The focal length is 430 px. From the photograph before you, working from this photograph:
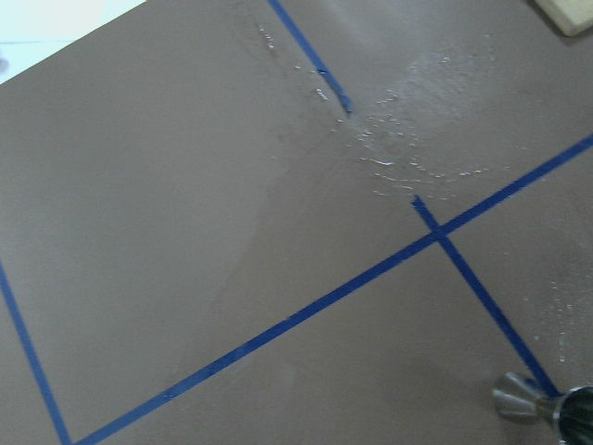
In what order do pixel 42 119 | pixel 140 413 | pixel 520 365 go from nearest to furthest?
pixel 520 365
pixel 140 413
pixel 42 119

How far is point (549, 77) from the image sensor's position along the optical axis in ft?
1.416

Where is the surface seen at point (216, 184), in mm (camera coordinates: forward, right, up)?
(444, -83, 42)

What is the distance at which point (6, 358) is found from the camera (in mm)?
425

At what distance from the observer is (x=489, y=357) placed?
14.83 inches

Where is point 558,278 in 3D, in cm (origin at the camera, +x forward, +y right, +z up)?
(38.6, 23.4, -4.8)

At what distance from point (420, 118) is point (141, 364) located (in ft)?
1.197

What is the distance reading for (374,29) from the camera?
1.529 feet

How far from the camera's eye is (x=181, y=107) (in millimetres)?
469

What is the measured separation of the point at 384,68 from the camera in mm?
454

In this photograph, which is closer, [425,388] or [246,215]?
[425,388]

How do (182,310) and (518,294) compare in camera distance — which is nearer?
(518,294)

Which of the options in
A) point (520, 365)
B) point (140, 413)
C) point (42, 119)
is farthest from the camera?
point (42, 119)

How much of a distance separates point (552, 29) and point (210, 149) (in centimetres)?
37.6

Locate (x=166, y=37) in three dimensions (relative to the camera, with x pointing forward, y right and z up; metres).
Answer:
(0.493, -0.150, 0.214)

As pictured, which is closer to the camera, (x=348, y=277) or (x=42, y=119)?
(x=348, y=277)

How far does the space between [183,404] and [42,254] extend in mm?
216

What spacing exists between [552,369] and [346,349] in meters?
0.177

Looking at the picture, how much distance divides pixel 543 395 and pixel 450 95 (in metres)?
0.291

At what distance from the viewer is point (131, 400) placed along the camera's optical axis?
0.402 m

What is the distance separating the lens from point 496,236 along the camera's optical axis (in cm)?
40.1

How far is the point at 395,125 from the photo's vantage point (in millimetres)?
437

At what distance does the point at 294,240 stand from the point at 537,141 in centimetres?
25.5
